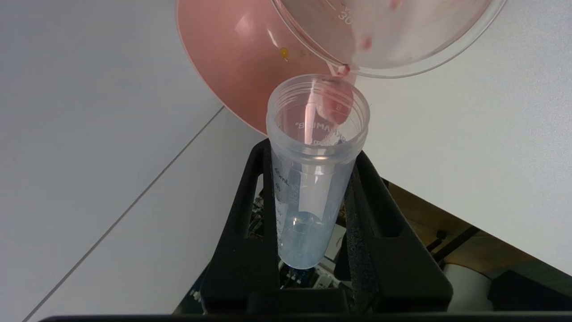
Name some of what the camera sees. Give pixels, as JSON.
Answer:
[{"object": "tube", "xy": [315, 179]}]

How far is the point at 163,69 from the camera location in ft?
1.040

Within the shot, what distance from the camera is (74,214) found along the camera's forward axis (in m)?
0.301

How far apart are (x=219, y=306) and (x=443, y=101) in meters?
0.236

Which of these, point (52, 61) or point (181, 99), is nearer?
point (52, 61)

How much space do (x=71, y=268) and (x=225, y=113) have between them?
280 millimetres

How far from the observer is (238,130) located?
51.8cm

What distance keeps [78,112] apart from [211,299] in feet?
0.873

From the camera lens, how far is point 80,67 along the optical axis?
24.1cm

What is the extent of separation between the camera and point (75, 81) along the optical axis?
24.3 cm

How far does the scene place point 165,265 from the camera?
1.656 ft

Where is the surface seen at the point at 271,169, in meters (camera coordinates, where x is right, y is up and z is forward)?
(-0.005, -0.004, 0.110)

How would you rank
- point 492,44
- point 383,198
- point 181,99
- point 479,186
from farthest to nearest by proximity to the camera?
point 181,99 > point 479,186 > point 492,44 > point 383,198

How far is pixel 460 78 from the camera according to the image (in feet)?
0.692

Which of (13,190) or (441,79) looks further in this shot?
(13,190)

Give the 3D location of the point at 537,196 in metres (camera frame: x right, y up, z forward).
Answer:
(0.225, -0.033, 0.252)

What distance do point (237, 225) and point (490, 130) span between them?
0.770 feet

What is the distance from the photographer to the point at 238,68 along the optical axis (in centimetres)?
27.9
